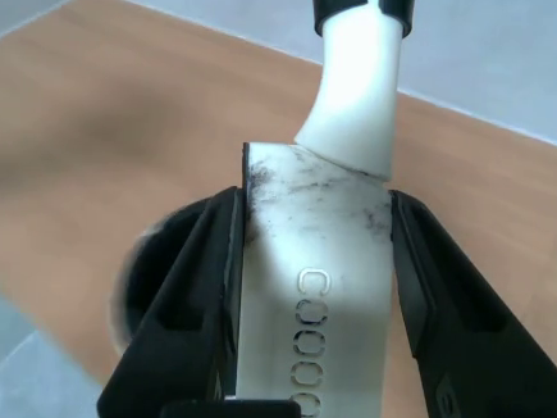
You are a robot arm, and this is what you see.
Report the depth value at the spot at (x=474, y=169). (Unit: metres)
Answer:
0.57 metres
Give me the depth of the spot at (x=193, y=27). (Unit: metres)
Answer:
0.91 metres
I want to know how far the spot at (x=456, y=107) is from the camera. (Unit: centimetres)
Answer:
64 centimetres
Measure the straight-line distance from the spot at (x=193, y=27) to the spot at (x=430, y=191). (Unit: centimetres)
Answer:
64 centimetres
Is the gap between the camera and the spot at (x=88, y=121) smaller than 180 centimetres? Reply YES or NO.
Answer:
YES
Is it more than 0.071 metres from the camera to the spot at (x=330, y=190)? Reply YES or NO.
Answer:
YES
